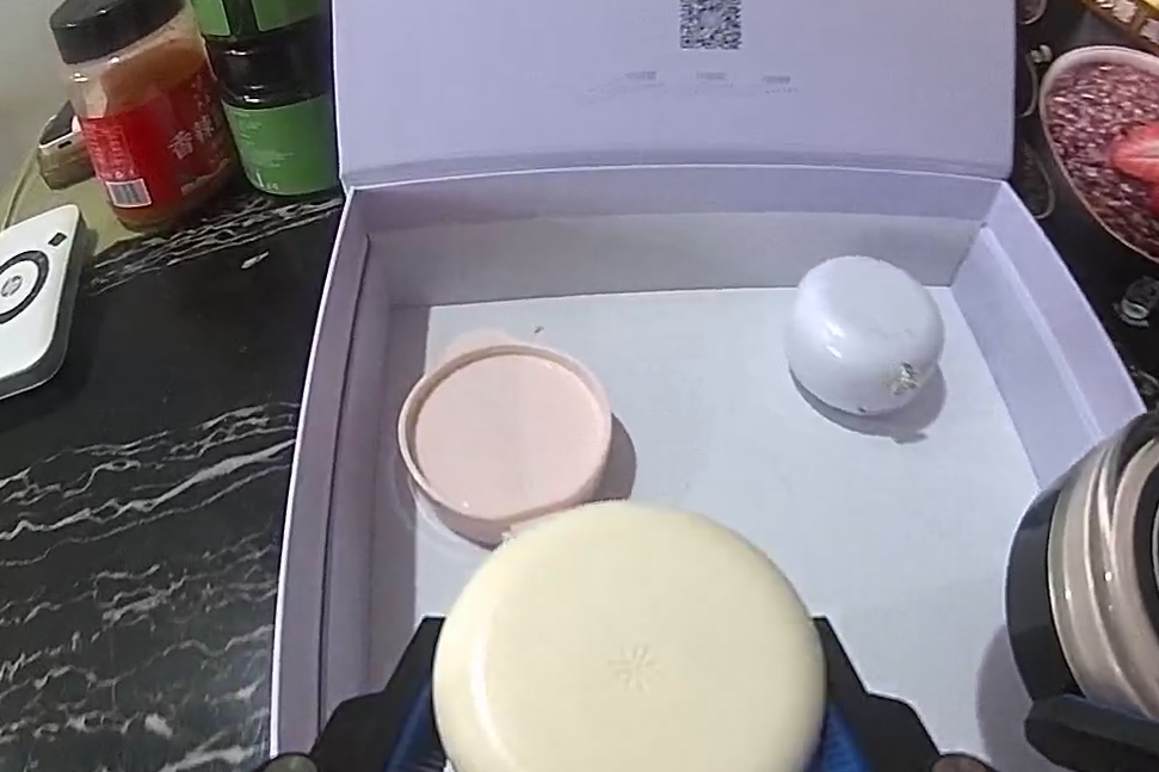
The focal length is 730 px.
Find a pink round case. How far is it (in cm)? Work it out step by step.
Location: (509, 446)
Opposite edges: (410, 477), (602, 387)
Size in the image = √((602 - 410)² + (477 - 387)²) = 212 px
Physical size ≈ 5.9 cm
Depth = focal length · physical size / size in the image = 730 · 5.9 / 212 = 20.3 cm
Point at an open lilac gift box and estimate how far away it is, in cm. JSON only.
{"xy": [1046, 303], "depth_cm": 21.2}
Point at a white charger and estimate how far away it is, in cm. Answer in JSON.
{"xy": [19, 321], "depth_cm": 22.0}
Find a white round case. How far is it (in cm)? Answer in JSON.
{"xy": [863, 339], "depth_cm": 20.5}
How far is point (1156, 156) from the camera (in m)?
0.204
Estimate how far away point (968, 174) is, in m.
0.224
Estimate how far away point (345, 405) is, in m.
0.186
